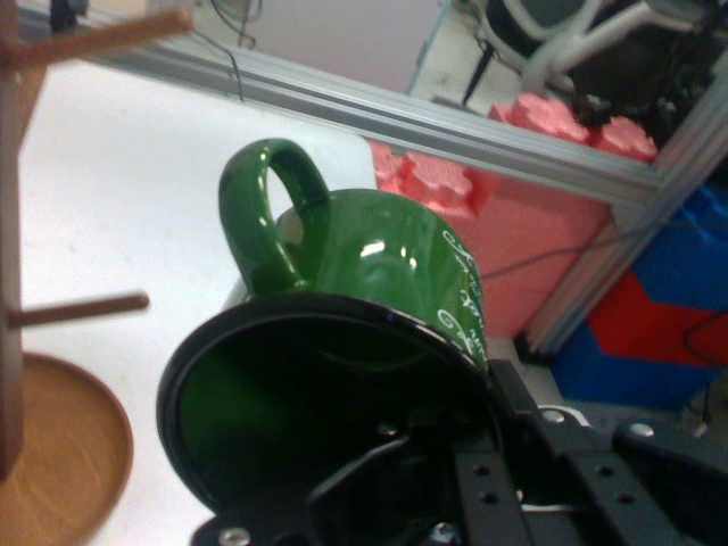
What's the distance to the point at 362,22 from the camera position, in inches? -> 44.7 in
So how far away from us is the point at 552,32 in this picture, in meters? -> 1.481 m
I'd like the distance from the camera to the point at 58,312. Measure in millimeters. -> 294 mm
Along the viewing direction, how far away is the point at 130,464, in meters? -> 0.383 m
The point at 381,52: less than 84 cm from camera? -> nope
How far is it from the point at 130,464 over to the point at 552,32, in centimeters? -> 136.8 cm
